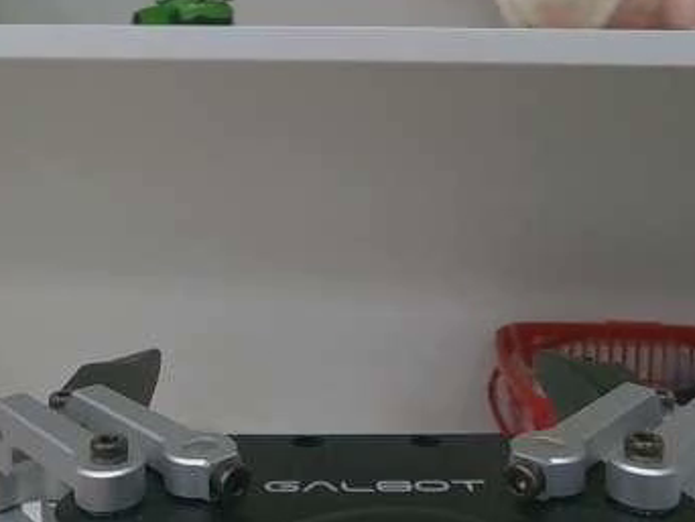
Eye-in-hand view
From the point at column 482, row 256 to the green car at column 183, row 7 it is 0.340 meters.
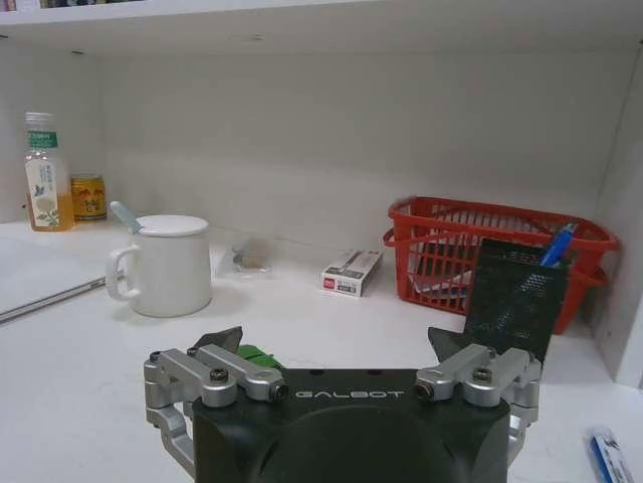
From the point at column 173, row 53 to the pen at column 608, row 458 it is 0.842 meters.
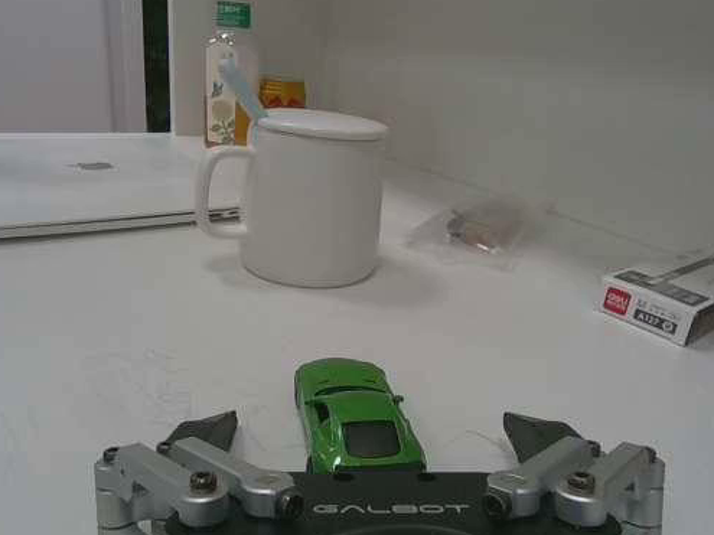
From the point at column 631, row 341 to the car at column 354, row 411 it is 0.208 meters.
